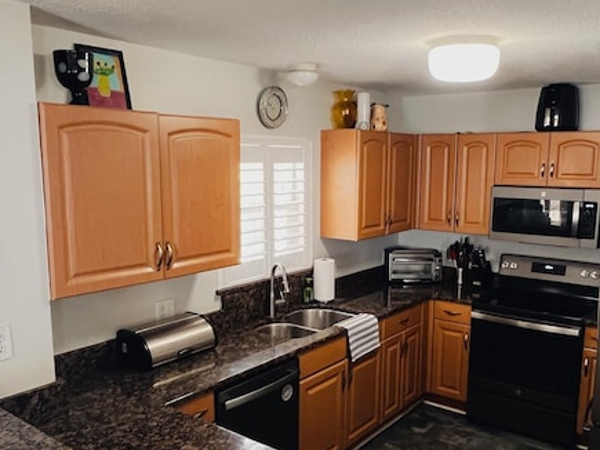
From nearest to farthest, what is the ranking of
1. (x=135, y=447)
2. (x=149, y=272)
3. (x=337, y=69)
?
(x=135, y=447), (x=149, y=272), (x=337, y=69)

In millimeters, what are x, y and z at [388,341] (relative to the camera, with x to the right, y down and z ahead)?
(580, 766, 3578)

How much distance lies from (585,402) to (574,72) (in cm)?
201

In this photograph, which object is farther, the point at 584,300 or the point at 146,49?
the point at 584,300

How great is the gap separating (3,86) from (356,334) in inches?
85.4

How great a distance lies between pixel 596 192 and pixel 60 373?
127 inches

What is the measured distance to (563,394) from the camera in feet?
11.2

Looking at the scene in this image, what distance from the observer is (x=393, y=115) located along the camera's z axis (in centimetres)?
453

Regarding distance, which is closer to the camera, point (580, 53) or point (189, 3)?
point (189, 3)

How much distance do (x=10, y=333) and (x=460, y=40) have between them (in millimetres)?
2076

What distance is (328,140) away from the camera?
3.76 meters

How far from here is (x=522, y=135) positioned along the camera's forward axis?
3.79 metres

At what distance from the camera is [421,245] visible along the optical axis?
467cm

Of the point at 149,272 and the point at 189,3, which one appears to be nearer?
the point at 189,3

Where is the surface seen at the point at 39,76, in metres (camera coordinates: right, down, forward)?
(-1.04, -0.59, 2.27)

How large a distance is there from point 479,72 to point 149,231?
153 centimetres

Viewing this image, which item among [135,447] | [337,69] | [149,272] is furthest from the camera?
[337,69]

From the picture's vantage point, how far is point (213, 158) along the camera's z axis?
250 cm

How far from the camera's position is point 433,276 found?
14.2 feet

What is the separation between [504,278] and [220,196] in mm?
2482

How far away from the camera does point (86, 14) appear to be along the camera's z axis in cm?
207

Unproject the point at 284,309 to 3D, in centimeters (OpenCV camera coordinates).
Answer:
(-10, 54, 352)

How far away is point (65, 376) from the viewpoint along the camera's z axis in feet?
7.79
